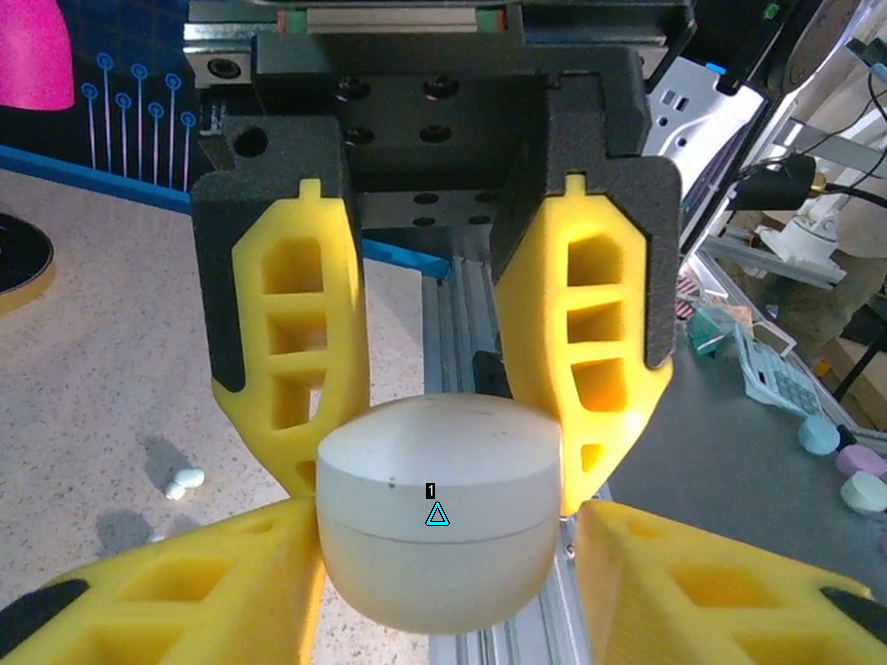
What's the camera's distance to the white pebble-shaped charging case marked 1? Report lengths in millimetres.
70

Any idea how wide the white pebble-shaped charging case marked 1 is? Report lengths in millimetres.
36

